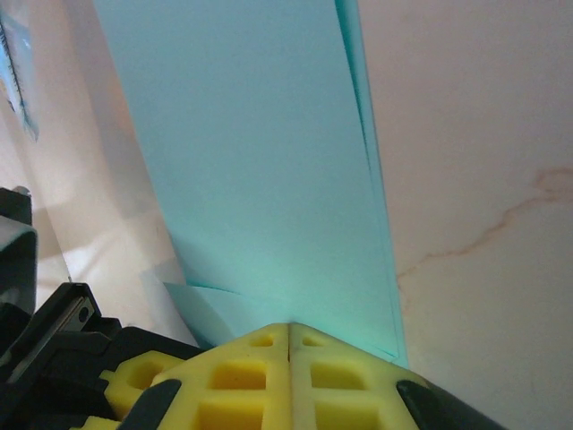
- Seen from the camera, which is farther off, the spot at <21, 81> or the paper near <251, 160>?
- the spot at <21, 81>
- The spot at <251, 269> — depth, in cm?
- 10.0 centimeters
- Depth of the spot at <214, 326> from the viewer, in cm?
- 13.7 centimeters
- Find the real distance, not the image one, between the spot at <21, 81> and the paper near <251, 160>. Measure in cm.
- 39.6 centimeters
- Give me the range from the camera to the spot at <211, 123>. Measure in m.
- 0.093 meters
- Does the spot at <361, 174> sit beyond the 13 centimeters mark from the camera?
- no
